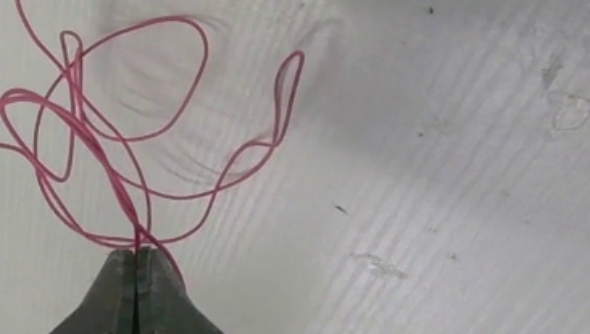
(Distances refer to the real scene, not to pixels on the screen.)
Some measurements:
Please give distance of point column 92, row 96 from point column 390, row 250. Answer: 11.4 cm
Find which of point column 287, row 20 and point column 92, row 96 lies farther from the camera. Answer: point column 92, row 96
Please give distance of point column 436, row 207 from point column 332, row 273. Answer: 4.6 cm
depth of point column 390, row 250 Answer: 23.6 cm
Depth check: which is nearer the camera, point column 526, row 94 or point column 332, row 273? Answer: point column 526, row 94
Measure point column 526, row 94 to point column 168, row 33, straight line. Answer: 10.2 cm
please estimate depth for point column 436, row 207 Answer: 22.3 cm
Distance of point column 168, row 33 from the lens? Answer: 21.4 cm
